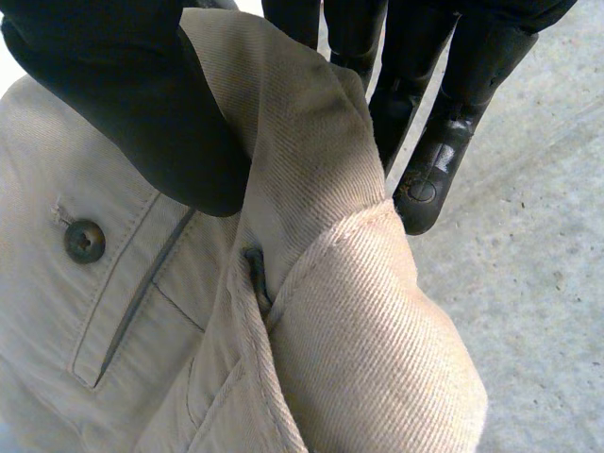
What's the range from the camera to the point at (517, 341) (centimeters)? 62.0
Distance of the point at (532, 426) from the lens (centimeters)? 59.3
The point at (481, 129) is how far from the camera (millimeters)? 696
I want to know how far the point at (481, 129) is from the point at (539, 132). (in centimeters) 9.4
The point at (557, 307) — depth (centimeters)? 60.3
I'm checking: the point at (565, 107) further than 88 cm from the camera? No.
